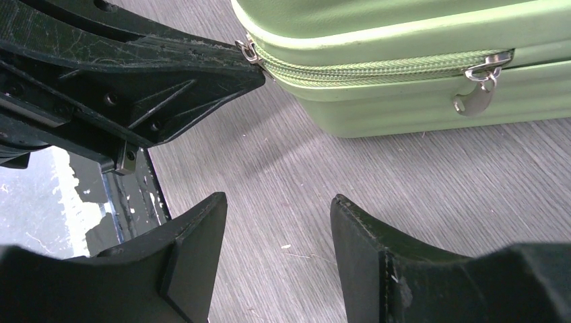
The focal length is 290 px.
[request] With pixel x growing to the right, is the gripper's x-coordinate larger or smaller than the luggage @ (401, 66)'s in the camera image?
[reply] smaller
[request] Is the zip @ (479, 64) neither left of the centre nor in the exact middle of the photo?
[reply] yes
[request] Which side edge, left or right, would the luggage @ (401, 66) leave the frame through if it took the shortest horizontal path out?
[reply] right
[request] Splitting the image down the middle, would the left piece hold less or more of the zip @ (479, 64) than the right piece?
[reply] less
